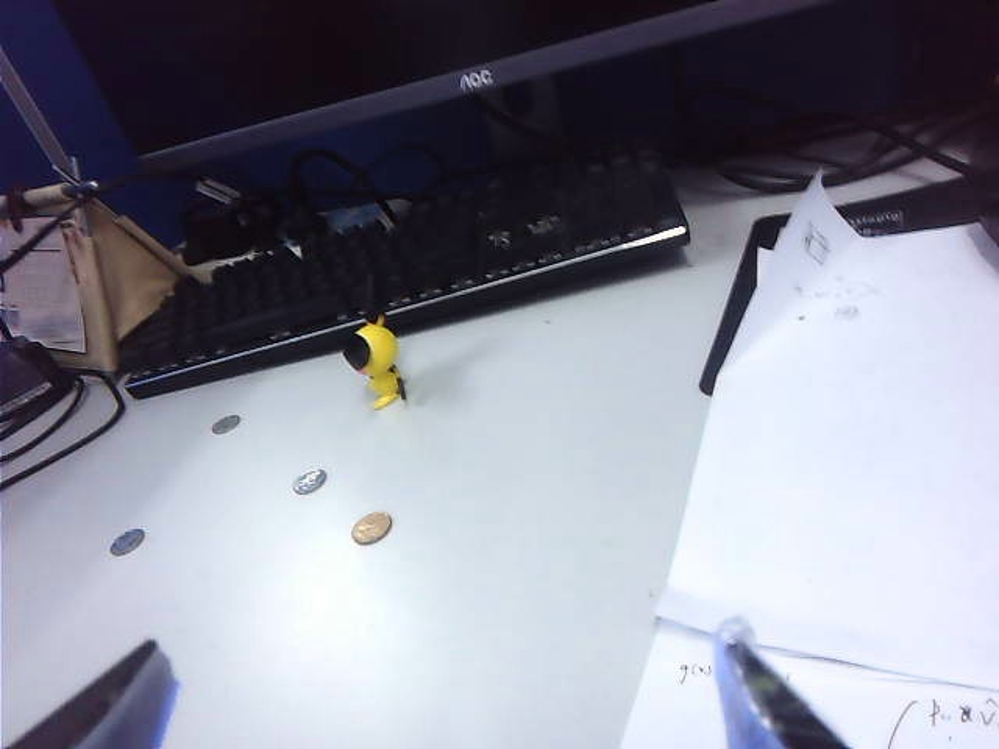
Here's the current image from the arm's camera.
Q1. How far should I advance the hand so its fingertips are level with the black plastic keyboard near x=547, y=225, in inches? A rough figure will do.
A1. Still 16 inches.

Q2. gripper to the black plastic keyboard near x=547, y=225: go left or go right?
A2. From what I can see, right.

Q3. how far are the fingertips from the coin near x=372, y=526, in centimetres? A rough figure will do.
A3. Roughly 26 centimetres.

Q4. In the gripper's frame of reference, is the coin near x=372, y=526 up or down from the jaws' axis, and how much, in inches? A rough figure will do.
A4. Move 6 inches down.

